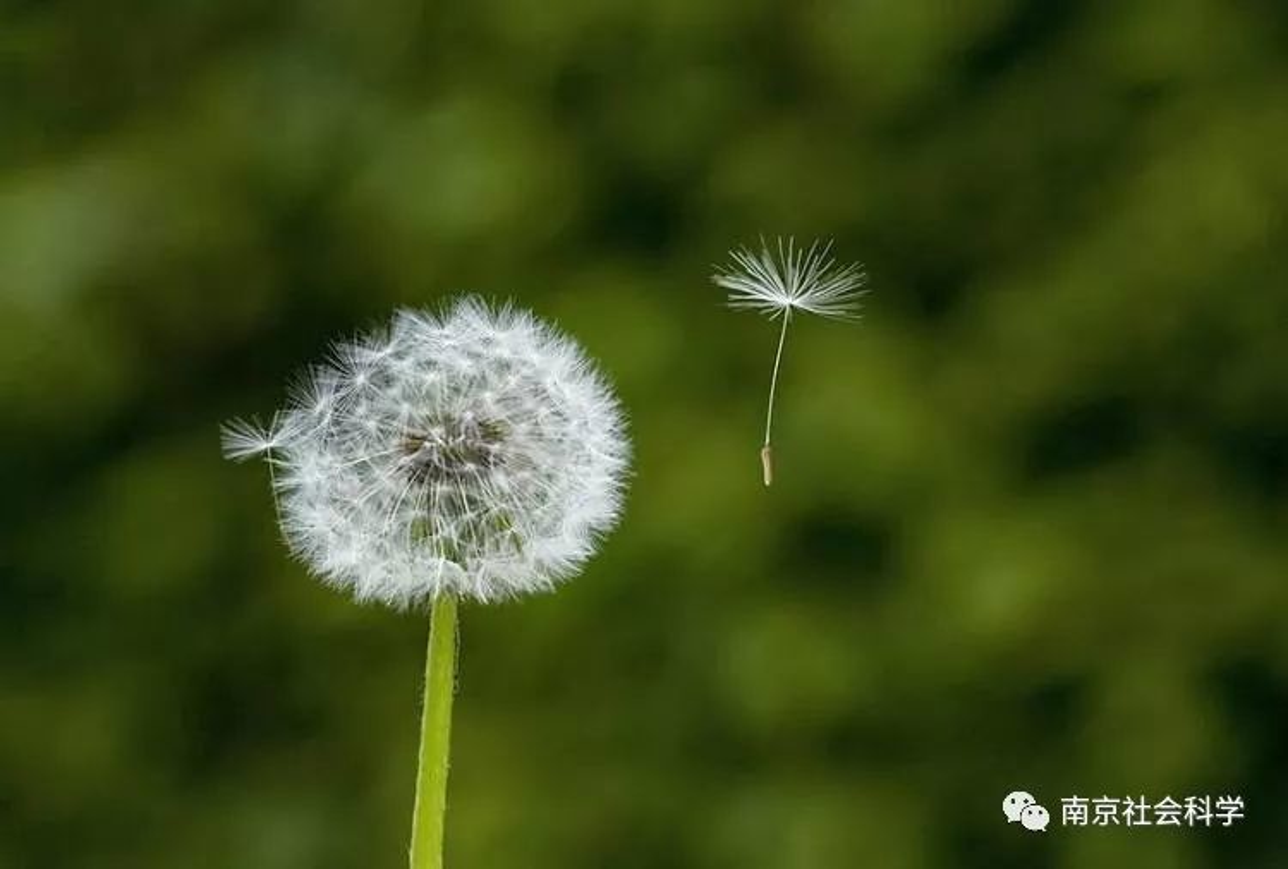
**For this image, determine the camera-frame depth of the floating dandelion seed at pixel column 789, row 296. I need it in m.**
0.295 metres

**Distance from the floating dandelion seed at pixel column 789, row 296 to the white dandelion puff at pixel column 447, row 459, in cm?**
5.8 centimetres

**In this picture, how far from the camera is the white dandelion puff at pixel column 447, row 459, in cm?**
25.0 centimetres

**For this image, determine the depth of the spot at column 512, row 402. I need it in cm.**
25.8 centimetres

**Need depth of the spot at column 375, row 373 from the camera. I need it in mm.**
262 millimetres

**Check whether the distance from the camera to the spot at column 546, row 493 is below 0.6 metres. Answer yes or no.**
yes

